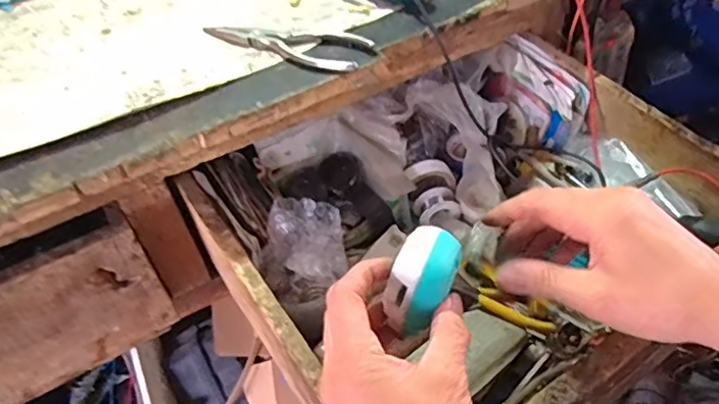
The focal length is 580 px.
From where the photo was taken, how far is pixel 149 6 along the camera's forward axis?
55.7cm

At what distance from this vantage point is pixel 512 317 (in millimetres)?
475

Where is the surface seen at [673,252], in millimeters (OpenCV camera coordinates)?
(176, 28, 327)

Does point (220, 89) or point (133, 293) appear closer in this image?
point (220, 89)

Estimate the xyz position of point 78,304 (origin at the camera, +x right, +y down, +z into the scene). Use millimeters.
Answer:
(-229, 83, 473)

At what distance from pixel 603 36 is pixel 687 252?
0.392m

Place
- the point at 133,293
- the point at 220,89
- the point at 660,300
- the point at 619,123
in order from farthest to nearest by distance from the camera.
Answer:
the point at 619,123 > the point at 133,293 > the point at 220,89 > the point at 660,300

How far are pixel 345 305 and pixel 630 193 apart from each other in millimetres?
184

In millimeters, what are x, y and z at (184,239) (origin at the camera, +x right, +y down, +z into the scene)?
(-166, 35, 553)

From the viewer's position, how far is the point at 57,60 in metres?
0.501

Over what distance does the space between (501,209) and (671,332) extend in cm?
12.3

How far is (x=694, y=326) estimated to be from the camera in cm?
31.8

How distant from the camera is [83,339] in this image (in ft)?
1.629

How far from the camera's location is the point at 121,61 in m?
0.494

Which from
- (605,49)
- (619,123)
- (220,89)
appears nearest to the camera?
(220,89)

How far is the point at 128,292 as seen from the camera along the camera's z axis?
0.495 m

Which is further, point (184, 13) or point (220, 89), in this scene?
point (184, 13)

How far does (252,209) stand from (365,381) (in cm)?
26.4

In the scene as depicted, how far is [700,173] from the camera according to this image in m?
0.503

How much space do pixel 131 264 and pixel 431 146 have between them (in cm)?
29.8

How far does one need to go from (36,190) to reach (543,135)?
0.462 metres

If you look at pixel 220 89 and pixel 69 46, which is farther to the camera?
pixel 69 46

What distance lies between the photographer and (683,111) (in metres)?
0.840
